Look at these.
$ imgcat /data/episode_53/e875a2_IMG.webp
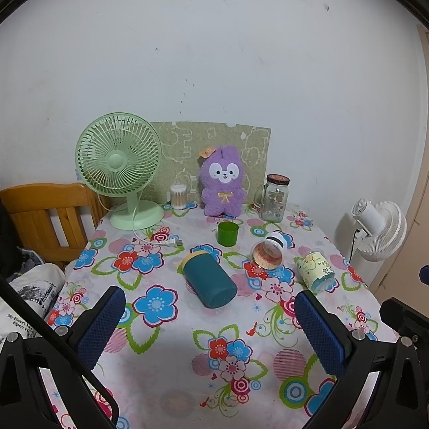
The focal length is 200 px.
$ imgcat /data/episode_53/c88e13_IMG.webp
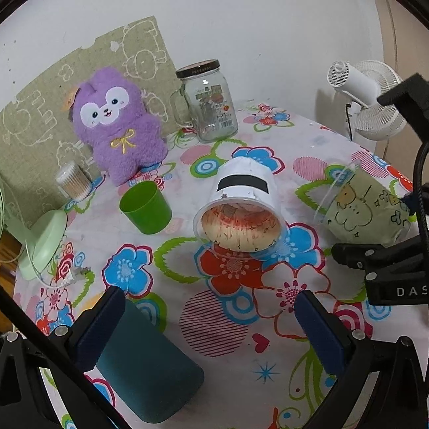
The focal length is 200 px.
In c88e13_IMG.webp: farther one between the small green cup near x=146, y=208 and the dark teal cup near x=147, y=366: The small green cup.
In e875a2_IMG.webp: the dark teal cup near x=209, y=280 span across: 6.7 centimeters.
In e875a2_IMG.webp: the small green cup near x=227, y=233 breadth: 5.1 centimeters.
